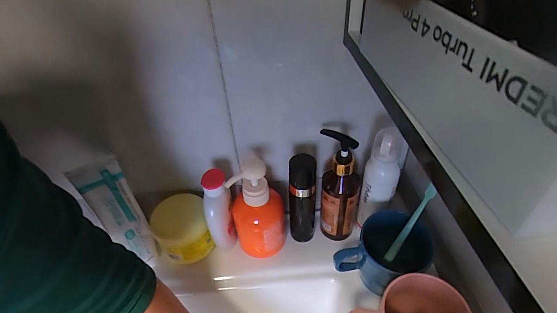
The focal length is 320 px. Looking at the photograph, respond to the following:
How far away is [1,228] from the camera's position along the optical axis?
192 mm

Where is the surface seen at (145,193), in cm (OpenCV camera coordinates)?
(-20.1, 5.6, 47.9)

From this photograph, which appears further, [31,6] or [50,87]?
[50,87]

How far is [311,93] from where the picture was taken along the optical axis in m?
0.411

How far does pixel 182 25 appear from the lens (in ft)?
0.982

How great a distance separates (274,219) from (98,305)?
22.4 cm

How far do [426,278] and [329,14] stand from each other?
0.918 feet

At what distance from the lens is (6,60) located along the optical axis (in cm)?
33.7

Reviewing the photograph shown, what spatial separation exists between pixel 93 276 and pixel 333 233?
0.317 meters

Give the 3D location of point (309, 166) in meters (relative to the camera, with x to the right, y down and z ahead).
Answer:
(0.039, 0.013, 0.394)

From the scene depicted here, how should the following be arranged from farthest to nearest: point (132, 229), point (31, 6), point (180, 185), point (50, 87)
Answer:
1. point (180, 185)
2. point (132, 229)
3. point (50, 87)
4. point (31, 6)

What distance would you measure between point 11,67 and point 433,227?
0.509 m

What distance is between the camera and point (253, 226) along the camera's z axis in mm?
434

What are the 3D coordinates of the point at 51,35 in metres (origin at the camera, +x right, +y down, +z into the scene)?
(-0.237, -0.126, 0.329)

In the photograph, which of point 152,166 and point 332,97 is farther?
point 152,166

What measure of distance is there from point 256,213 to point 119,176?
0.177 m

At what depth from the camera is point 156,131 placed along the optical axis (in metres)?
0.416

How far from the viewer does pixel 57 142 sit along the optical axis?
362 mm

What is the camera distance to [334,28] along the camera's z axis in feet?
0.903

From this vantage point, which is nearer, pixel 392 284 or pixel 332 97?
pixel 392 284

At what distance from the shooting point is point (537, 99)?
0.340 feet

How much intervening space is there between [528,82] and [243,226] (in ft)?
1.261

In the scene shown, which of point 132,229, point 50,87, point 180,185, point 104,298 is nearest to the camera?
point 104,298
